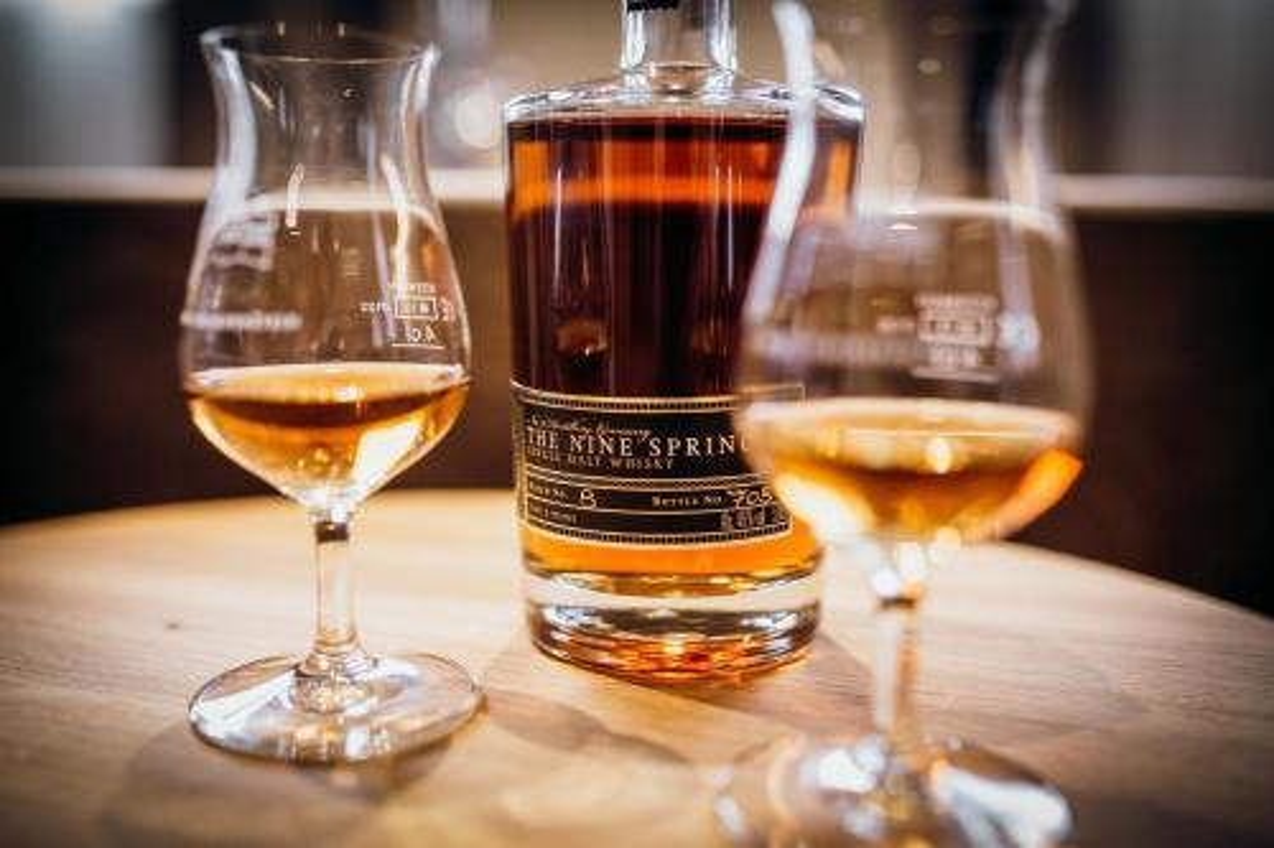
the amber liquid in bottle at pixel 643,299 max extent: 10.8 cm
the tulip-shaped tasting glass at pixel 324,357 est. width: 6.2 cm
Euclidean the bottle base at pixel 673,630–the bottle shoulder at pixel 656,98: 12.5 cm
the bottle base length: 6.7 cm
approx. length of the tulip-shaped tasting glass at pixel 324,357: 15.8 cm
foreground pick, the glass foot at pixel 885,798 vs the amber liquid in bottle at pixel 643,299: The glass foot
